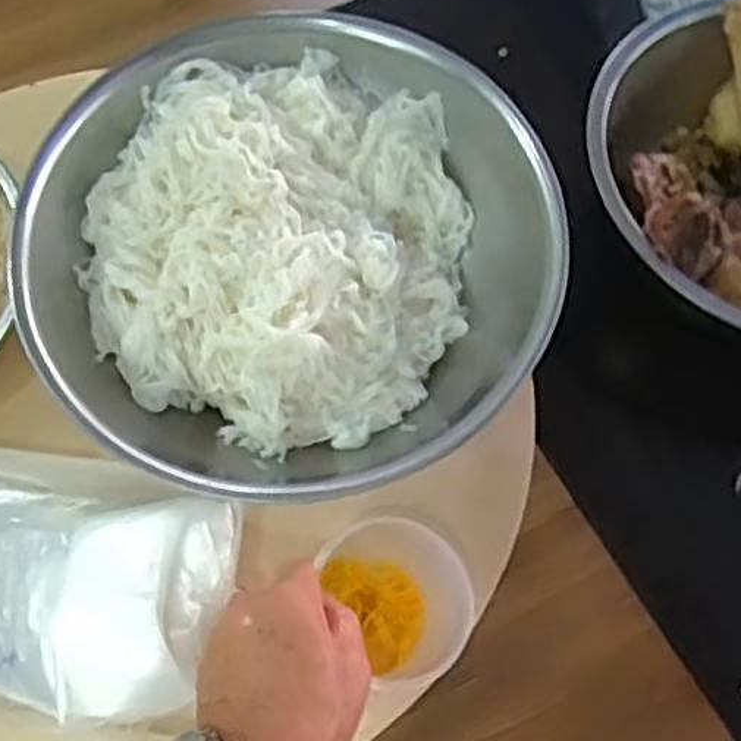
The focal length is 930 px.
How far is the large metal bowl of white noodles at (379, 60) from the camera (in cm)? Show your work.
Opposite edges: (12, 258), (571, 258)
Actual span ≈ 39.1 cm
Span in pixels = 571 − 12 = 559 px
Depth = focal length × actual span ÷ span in pixels = 930 × 39.1 ÷ 559 = 65.1 cm
